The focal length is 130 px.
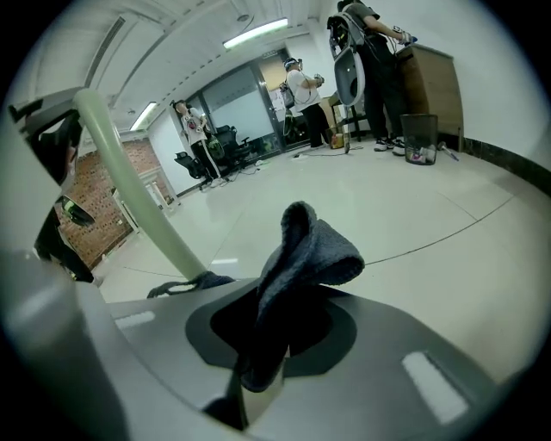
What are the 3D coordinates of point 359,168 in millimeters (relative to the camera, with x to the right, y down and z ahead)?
(469, -269, 642)

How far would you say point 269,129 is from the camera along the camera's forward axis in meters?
2.904

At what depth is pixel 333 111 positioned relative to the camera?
6.357 ft

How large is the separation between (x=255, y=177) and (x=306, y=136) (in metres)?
2.323

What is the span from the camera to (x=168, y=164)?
11.211 feet

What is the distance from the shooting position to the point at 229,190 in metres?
1.248

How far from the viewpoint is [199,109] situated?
2.743 meters

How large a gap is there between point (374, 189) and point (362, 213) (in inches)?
6.76

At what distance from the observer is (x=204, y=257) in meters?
0.409

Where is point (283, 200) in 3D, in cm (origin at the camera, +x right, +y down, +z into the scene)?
(3.3, -7.3, 59.8)

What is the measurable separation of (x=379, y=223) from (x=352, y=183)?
287 mm

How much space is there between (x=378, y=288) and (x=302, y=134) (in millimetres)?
3445

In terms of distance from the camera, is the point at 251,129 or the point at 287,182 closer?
the point at 287,182

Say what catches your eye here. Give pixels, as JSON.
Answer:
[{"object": "cloth", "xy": [309, 250]}, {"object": "bin", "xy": [419, 139]}, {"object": "handle", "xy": [129, 182]}]

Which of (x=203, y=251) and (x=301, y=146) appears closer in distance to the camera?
(x=203, y=251)

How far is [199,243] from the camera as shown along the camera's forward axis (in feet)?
1.681

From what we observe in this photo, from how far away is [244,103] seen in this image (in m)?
2.620

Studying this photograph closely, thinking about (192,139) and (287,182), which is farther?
(192,139)
